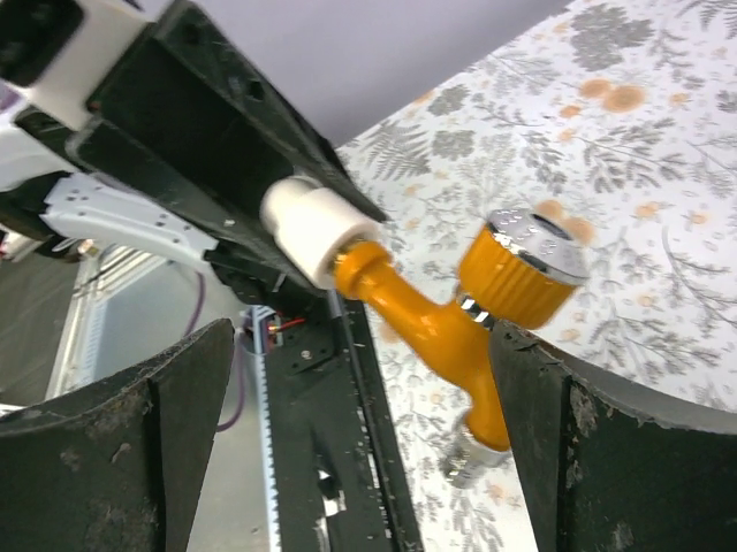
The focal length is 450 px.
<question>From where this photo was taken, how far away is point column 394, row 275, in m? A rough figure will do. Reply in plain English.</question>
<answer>In camera coordinates, point column 394, row 275 has a depth of 0.19 m.</answer>
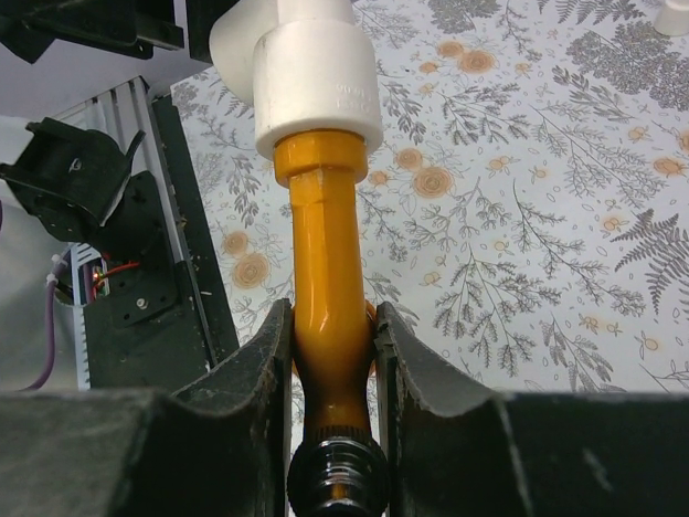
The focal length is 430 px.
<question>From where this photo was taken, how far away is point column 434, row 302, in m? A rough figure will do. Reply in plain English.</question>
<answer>In camera coordinates, point column 434, row 302 has a depth of 0.37 m.</answer>
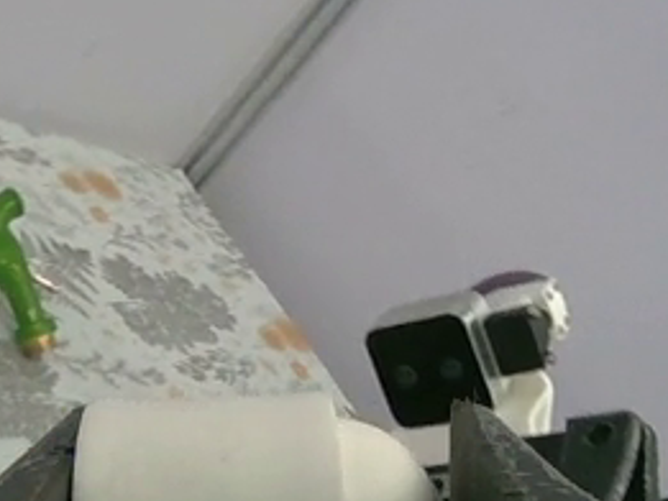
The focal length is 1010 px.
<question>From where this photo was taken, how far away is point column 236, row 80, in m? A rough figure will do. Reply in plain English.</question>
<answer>In camera coordinates, point column 236, row 80 has a depth of 1.02 m.</answer>
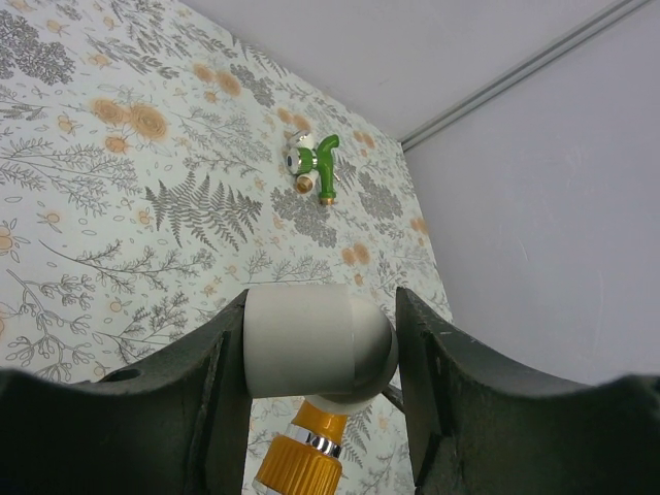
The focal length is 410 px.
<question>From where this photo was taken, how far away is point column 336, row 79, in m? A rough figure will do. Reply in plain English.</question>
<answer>In camera coordinates, point column 336, row 79 has a depth of 0.78 m.</answer>
